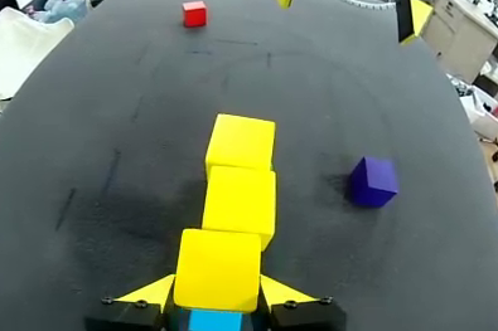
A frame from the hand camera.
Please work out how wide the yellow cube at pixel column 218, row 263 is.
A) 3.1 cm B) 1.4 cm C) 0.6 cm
A
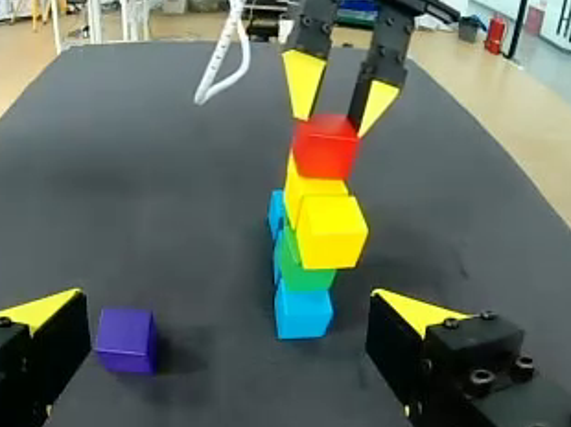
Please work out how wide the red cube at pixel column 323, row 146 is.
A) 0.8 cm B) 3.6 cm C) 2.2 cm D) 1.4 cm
B
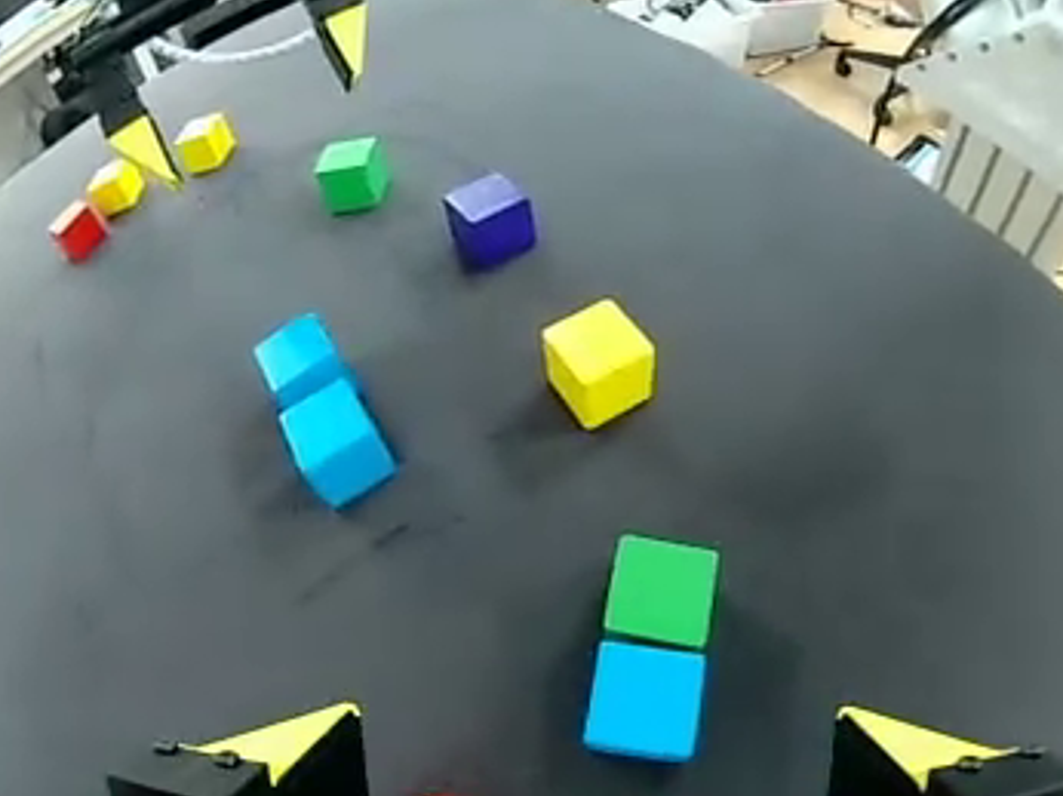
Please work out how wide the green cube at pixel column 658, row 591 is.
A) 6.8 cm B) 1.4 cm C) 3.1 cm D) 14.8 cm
C
